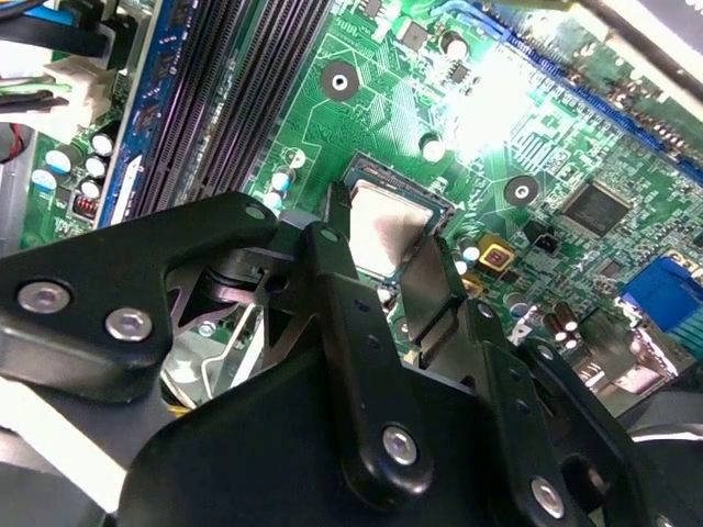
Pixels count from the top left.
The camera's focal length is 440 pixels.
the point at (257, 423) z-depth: 0.063 m
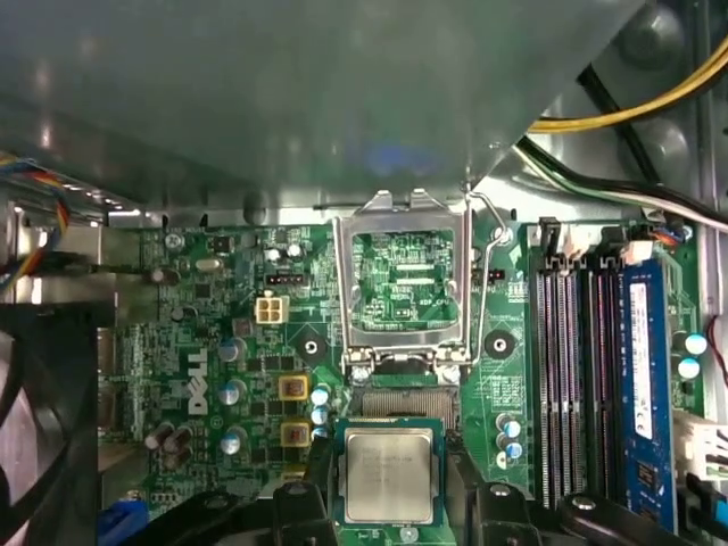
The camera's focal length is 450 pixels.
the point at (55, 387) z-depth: 0.122 m
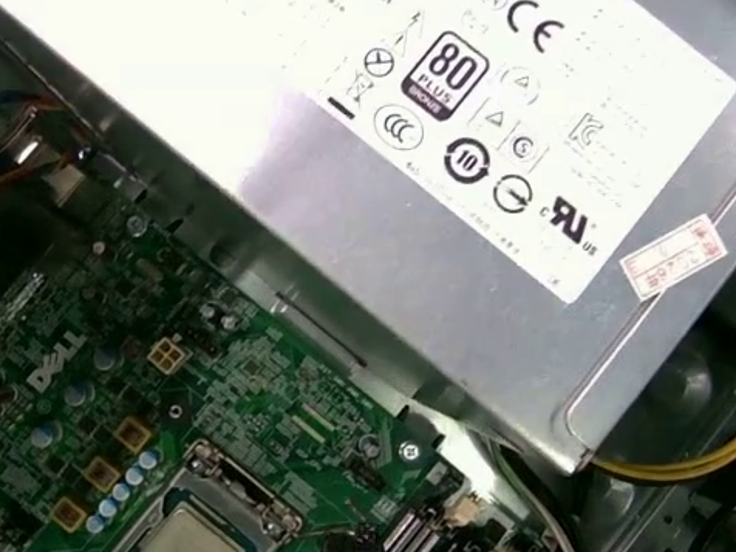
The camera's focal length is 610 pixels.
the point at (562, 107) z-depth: 0.096 m
